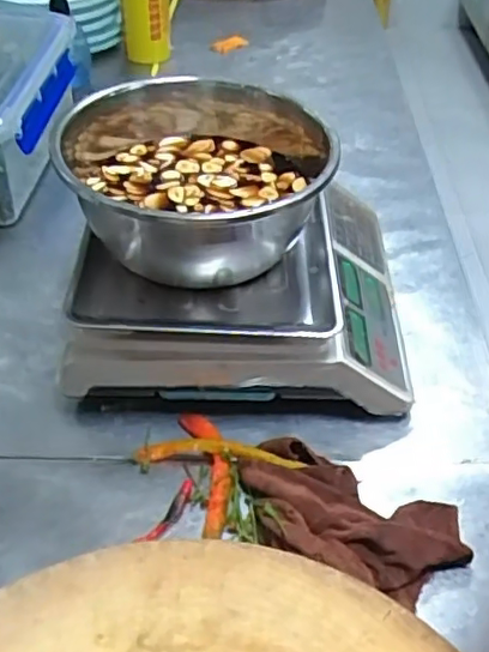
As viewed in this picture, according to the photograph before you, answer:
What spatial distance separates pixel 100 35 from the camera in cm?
132.3

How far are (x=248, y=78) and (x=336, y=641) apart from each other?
48.56 inches

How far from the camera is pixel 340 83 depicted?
1323 millimetres

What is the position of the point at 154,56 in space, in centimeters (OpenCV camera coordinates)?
(-17.6, -52.6, 138.3)

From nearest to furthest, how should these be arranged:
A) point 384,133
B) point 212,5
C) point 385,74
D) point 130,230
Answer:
point 130,230
point 384,133
point 385,74
point 212,5

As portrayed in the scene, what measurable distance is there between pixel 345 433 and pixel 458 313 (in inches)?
9.54

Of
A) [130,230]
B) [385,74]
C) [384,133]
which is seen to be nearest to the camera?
[130,230]

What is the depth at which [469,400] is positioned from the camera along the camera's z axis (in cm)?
70.8

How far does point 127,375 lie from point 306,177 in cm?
27.0

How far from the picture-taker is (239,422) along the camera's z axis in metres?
0.674

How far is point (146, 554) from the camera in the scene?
1.469 ft

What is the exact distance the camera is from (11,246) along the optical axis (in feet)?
2.958

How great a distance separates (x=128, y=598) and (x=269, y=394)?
27.1 cm

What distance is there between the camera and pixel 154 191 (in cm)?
68.3

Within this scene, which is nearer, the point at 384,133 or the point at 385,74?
the point at 384,133

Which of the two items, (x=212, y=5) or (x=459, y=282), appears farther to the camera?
(x=212, y=5)

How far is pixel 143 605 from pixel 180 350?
25.8 centimetres

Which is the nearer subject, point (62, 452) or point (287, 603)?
point (287, 603)

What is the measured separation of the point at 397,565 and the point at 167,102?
54.8 cm

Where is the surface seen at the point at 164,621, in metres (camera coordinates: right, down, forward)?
(-0.048, 0.178, 0.420)

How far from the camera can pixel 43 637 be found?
412 millimetres

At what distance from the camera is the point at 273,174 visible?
717mm

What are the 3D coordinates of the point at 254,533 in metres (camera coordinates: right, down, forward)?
(0.009, 0.172, 0.576)
